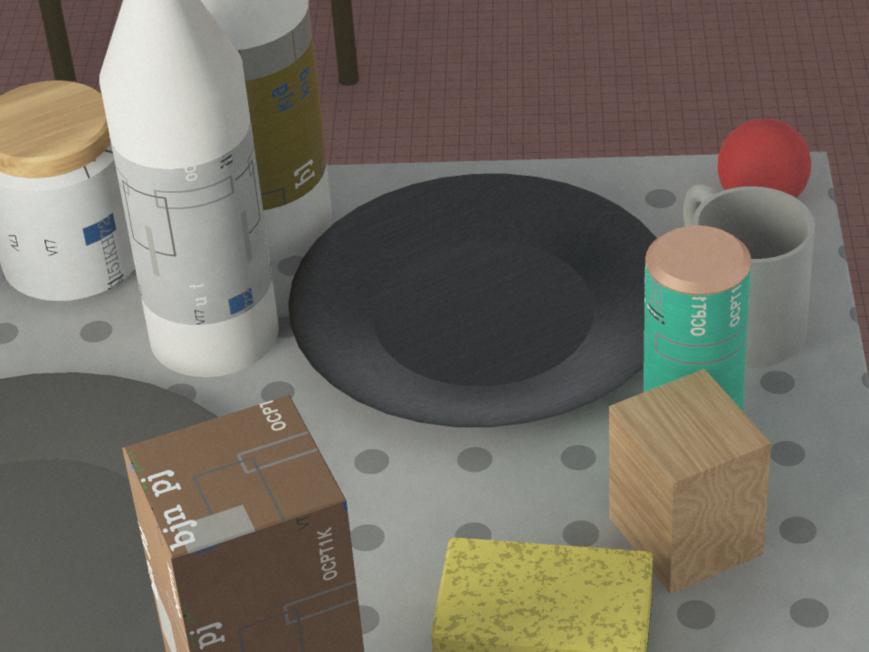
**Question:** What's the distance from my viewpoint to the plate @ x=475, y=300?
[A] 1.2 metres
[B] 0.7 metres
**Answer:** A

**Question:** Which is further into the scene, the can @ x=697, y=308 or the jar @ x=60, y=194?
[A] the jar
[B] the can
**Answer:** A

**Question:** Need the farther of the spot at pixel x=692, y=376 and the ball @ x=765, y=158 from the camera.
[A] the ball @ x=765, y=158
[B] the spot at pixel x=692, y=376
**Answer:** A

**Question:** In this picture, how far from the camera is the spot at pixel x=345, y=292?
[A] 0.3 metres
[B] 1.2 metres
[C] 0.1 metres
[D] 0.6 metres
**Answer:** B

**Question:** depth check: the spot at pixel x=231, y=259 vs the spot at pixel x=567, y=64, which is farther
[A] the spot at pixel x=567, y=64
[B] the spot at pixel x=231, y=259
**Answer:** A

**Question:** Check whether the distance from the camera to the spot at pixel x=749, y=384 is below 2 metres.
[A] Yes
[B] No
**Answer:** A

**Question:** So how far away from us is the spot at pixel x=357, y=346 in this picture?
[A] 1.2 metres
[B] 0.7 metres
**Answer:** A

